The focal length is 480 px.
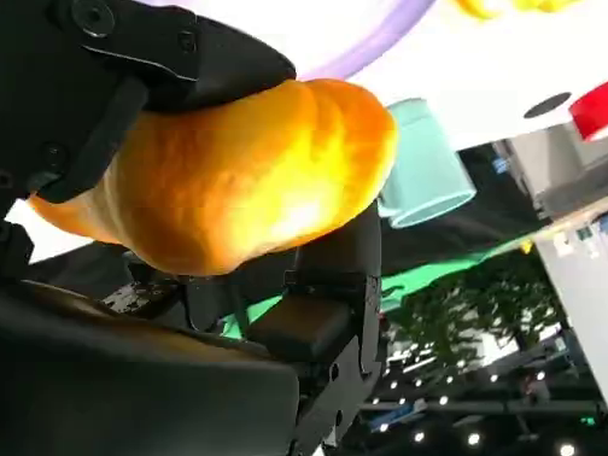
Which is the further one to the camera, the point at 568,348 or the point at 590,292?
the point at 568,348

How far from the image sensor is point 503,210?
3.413 ft

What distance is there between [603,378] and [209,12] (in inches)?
114.25

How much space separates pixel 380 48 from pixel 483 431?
5.016 meters

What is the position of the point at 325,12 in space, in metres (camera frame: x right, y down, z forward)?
(0.011, -0.113, 0.253)

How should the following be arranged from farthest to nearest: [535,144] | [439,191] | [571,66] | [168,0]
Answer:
[535,144] → [571,66] → [439,191] → [168,0]

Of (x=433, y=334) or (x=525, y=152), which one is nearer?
(x=525, y=152)

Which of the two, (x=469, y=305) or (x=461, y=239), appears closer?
(x=461, y=239)

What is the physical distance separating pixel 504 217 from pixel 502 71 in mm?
679

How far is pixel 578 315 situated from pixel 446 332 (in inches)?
66.78

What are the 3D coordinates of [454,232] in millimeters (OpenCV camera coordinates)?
(314, 9, 989)

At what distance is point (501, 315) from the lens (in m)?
3.914

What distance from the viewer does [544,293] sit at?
372.8 centimetres

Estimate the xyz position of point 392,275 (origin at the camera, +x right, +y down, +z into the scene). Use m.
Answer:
(0.173, 0.094, 0.920)

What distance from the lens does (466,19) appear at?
0.270 m

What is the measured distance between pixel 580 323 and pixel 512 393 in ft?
7.621

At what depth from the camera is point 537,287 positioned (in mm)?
3759

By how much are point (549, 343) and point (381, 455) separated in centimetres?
210.1

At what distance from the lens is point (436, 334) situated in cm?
410.6

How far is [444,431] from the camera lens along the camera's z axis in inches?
184.73

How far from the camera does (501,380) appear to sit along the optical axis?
14.774 ft

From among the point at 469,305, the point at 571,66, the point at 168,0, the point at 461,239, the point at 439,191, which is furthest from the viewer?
the point at 469,305

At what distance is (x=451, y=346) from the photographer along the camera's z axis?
13.378ft
